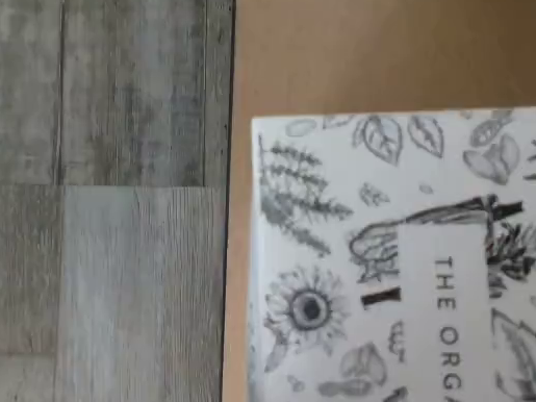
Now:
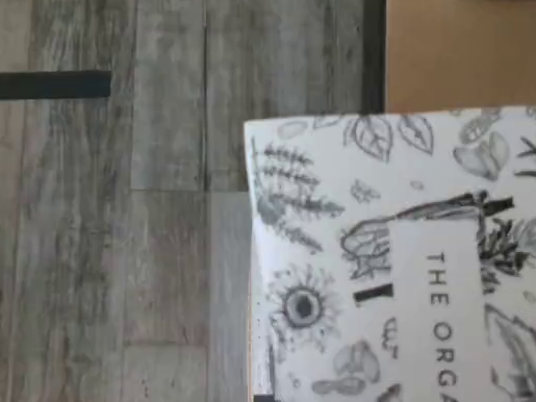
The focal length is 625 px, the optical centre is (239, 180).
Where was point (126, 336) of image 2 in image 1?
out of view
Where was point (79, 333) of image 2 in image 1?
out of view
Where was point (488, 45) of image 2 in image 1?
[343, 23]
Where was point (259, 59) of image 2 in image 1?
[122, 40]
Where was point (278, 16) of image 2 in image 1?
out of view
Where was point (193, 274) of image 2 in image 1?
[42, 276]
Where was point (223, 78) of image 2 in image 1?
[81, 60]
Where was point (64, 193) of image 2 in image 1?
out of view
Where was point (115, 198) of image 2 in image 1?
out of view
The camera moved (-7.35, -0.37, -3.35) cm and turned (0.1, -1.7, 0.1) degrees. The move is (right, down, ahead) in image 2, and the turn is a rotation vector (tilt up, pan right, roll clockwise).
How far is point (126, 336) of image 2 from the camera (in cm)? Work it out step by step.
In image 1: out of view, so can't triangulate
Estimated depth ≈ 39.7 cm
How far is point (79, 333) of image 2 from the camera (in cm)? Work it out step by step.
In image 1: out of view, so can't triangulate
Estimated depth ≈ 39.8 cm
